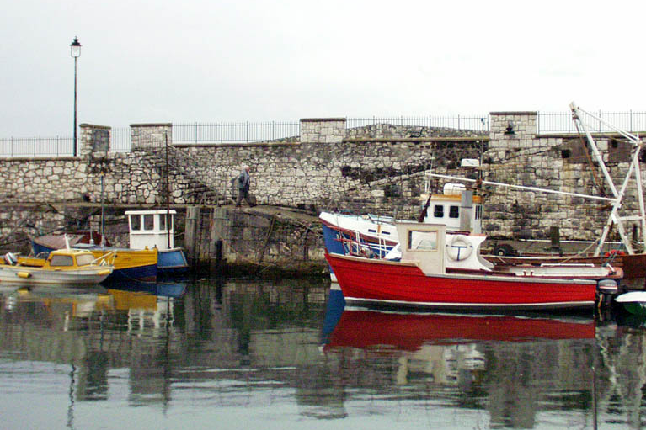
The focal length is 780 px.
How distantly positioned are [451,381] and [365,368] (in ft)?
3.77

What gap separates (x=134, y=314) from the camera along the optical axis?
14.3 m

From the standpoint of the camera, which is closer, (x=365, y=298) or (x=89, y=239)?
(x=365, y=298)

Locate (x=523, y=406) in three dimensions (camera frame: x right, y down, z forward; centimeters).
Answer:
(204, 196, 789)

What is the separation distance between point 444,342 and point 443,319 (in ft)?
8.16

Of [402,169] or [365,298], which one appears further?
[402,169]

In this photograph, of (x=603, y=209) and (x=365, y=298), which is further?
(x=603, y=209)

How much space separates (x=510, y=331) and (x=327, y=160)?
36.5ft

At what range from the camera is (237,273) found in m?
21.6

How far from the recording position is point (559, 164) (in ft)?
69.0

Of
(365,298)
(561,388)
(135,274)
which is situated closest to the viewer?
(561,388)

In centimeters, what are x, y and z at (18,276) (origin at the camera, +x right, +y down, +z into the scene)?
(-745, 150, 1899)

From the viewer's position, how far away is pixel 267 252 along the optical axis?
2159cm

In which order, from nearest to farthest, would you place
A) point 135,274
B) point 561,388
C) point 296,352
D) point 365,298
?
point 561,388 < point 296,352 < point 365,298 < point 135,274

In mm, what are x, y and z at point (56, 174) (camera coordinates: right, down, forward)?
(-8387, -1273, 24520)

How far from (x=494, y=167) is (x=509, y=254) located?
3010 millimetres

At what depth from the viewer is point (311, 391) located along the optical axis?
8.44 m

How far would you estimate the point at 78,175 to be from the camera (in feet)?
79.9

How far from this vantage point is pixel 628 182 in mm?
20440

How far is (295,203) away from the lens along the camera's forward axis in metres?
23.2

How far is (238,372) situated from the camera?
371 inches

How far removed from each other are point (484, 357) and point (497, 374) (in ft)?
3.57

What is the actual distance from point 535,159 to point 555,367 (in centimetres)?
1221
